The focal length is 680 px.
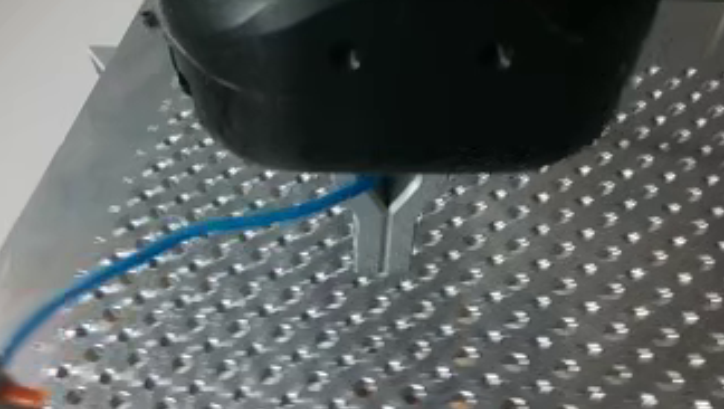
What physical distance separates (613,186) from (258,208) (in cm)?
17.6

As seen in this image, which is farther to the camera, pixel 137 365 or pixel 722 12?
pixel 722 12

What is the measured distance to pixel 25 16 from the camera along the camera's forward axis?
52.9cm

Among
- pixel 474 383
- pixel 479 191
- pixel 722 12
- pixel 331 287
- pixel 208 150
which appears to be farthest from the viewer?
pixel 722 12

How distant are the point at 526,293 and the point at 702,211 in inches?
3.85

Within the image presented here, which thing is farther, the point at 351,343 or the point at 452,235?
the point at 452,235

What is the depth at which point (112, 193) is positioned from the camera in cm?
35.3

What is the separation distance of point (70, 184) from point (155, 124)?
0.191 feet

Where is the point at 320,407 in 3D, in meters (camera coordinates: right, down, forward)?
(-0.017, 0.083, 0.275)

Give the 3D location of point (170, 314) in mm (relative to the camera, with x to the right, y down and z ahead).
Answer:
(-87, 50, 305)

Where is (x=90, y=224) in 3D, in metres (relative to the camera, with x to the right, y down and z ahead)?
(-0.138, 0.010, 0.340)

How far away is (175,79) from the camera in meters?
0.408

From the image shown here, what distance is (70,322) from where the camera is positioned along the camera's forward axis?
0.305m

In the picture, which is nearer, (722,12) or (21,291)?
(21,291)

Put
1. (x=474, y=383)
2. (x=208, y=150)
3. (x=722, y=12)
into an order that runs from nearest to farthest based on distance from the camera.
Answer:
(x=474, y=383) → (x=208, y=150) → (x=722, y=12)

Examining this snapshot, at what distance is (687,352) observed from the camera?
0.284 meters

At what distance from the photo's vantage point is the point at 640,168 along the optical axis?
13.66 inches

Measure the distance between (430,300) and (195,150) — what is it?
156mm

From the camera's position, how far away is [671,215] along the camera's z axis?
1.075 ft

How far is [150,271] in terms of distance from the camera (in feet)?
1.050

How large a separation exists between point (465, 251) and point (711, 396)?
0.113m

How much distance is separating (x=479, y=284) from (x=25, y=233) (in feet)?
0.742

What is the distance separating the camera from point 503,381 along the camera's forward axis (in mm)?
279
